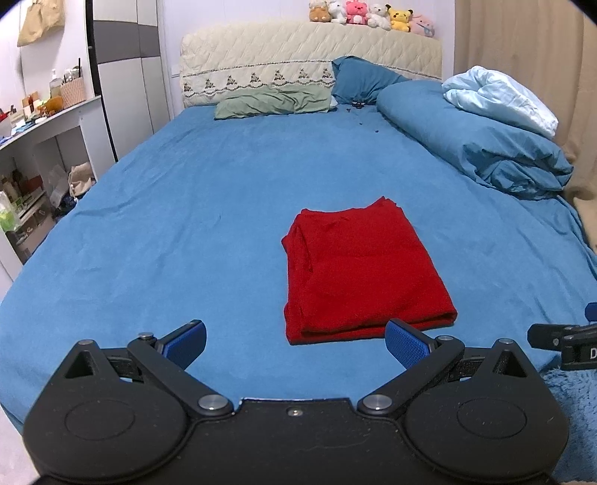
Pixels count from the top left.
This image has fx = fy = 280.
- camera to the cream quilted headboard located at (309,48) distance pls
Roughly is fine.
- around 55 inches
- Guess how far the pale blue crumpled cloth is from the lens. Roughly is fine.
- around 22 inches
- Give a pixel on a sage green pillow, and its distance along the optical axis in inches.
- (272,102), 50 inches
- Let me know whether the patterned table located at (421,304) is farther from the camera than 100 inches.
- I can't tell, because I don't see any patterned table.
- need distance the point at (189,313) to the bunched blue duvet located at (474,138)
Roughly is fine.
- around 32 inches
